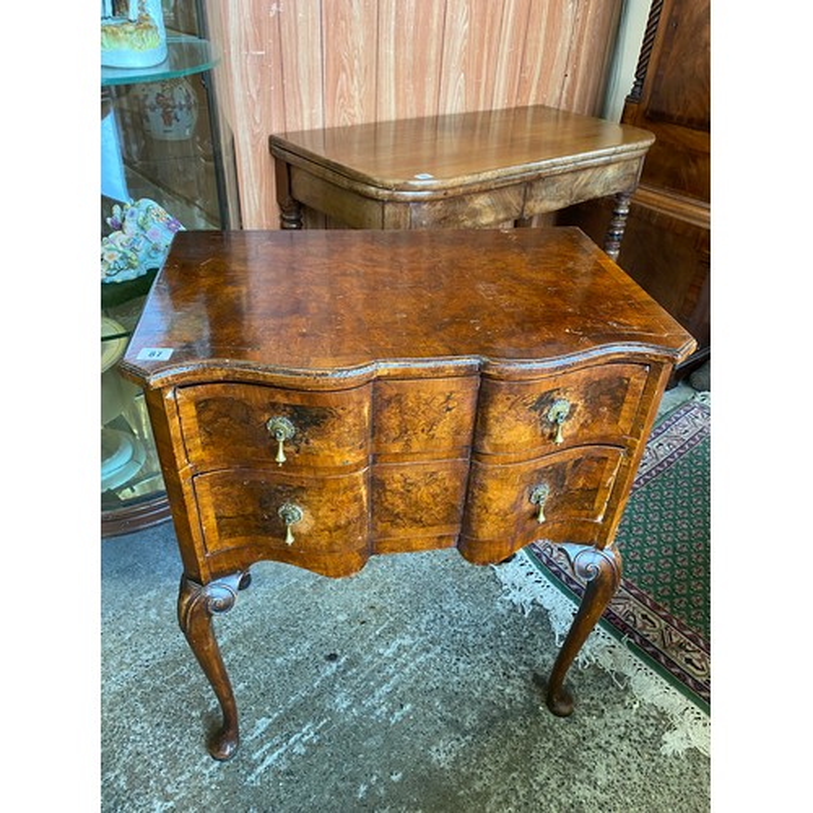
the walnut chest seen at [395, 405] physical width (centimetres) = 66.0
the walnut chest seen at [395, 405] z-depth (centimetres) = 114.4
